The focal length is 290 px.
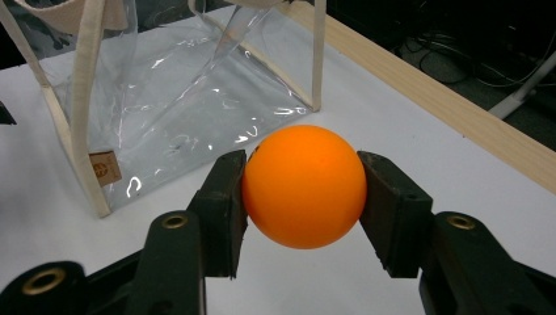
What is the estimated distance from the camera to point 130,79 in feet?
1.162

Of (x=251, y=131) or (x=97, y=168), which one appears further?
(x=251, y=131)

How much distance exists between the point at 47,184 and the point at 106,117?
90 millimetres

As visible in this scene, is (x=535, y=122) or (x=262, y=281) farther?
(x=535, y=122)

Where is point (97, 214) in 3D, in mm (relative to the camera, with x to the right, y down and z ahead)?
(-152, 49, 239)

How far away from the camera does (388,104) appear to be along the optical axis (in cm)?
35.0

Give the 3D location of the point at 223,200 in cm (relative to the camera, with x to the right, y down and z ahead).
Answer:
(-1.3, 1.0, 6.8)

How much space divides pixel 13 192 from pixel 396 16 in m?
1.661

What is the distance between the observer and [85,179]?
218 millimetres

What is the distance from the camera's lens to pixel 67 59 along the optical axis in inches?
14.48

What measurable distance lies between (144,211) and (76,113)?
0.322 ft

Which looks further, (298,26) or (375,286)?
(298,26)

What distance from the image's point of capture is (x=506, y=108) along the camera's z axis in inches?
50.51

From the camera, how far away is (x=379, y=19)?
1.457 m

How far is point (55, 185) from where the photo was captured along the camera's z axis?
0.848ft

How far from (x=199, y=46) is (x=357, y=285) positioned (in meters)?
0.362

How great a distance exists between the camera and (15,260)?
21.7 cm

